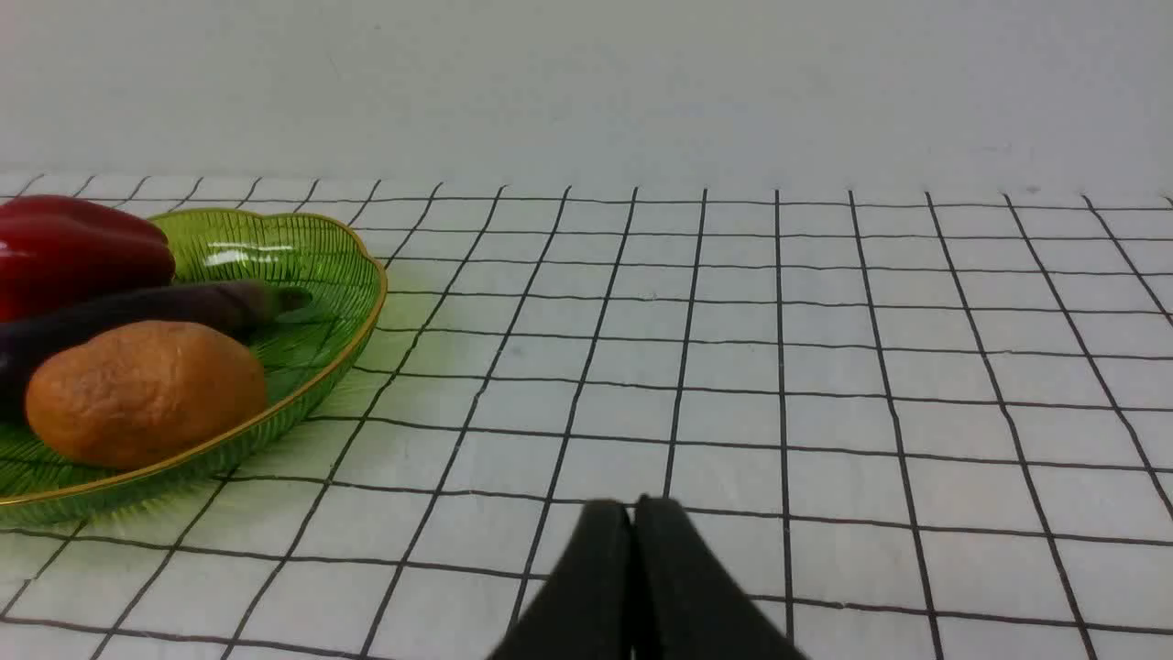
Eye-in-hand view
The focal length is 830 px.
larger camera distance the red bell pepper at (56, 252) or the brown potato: the red bell pepper
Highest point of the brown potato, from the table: 6.8 cm
